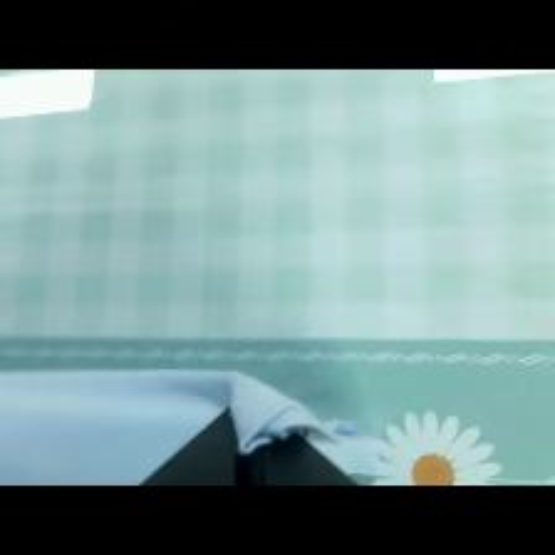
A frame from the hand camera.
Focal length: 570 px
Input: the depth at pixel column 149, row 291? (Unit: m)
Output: 0.639 meters
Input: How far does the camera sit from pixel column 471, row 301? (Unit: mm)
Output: 556 millimeters
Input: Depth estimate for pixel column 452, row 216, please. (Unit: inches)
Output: 22.8 inches
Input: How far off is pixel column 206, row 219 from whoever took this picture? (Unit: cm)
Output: 64.1 centimeters
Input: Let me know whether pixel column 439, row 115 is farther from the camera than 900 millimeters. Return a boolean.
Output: false
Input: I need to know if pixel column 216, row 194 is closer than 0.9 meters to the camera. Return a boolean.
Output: true
